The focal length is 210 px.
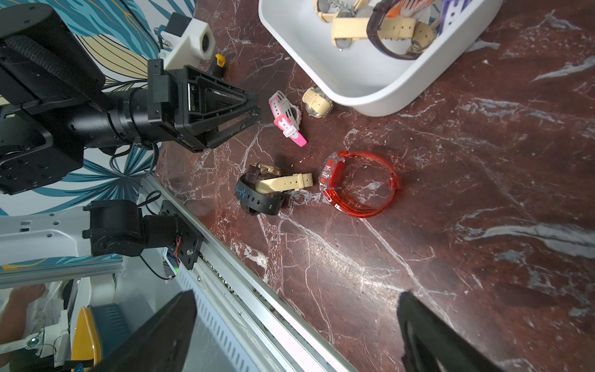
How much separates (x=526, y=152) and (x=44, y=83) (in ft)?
1.296

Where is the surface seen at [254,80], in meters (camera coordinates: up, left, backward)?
(0.167, 0.066, -0.368)

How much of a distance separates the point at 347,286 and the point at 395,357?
6.7 centimetres

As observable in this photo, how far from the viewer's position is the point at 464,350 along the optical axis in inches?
2.45

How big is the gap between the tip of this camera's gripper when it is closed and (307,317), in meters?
0.187

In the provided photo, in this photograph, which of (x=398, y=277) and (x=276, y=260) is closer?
(x=398, y=277)

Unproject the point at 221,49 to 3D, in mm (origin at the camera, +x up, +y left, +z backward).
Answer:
(267, 151, -450)

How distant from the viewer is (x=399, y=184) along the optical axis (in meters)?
0.192

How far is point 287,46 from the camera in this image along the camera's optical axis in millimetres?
230

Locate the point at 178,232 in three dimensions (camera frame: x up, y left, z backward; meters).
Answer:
(-0.097, 0.239, -0.441)

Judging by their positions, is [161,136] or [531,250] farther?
[161,136]

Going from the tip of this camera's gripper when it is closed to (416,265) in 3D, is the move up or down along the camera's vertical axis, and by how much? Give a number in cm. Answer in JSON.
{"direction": "down", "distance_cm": 2.0}

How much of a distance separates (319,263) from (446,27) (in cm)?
23.8

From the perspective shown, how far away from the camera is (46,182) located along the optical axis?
22.5cm

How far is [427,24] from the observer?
204 millimetres

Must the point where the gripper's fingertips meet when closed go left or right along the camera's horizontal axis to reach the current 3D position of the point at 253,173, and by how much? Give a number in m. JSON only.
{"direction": "left", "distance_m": 0.050}

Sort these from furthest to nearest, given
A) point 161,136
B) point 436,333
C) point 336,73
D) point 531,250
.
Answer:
point 336,73, point 161,136, point 531,250, point 436,333

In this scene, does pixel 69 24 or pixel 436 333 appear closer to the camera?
pixel 436 333

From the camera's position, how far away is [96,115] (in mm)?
220

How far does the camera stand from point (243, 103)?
0.231 meters

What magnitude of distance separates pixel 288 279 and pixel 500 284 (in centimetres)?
20.5

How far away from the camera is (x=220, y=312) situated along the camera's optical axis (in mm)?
343

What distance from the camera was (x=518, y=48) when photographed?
0.539ft

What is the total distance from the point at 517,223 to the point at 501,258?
27mm

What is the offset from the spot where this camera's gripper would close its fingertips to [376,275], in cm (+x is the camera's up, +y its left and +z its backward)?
(-3.5, -8.4, -11.4)

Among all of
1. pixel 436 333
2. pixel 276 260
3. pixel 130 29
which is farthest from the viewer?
pixel 130 29

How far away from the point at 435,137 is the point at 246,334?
336mm
